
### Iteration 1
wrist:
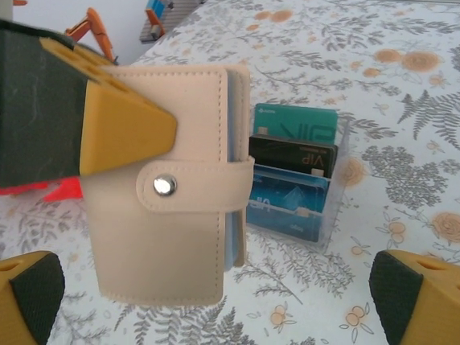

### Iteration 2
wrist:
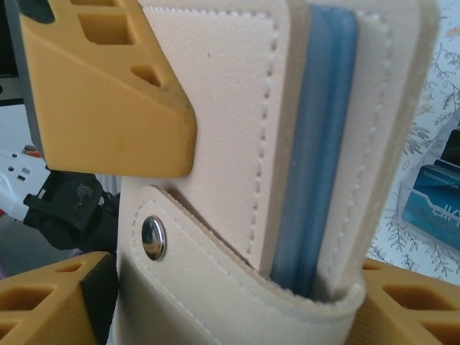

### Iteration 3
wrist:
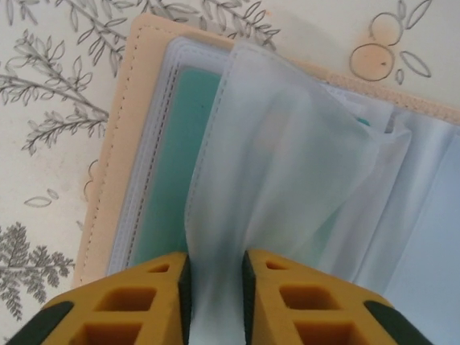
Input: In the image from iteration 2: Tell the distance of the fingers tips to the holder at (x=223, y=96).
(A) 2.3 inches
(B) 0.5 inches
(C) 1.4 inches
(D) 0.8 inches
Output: A
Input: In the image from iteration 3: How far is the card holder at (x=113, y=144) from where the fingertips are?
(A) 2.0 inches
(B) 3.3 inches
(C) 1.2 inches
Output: A
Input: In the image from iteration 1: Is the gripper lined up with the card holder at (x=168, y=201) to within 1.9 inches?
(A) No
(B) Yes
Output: B
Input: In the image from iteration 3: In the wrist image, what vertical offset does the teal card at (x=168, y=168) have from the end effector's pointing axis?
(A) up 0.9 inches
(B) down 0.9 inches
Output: A
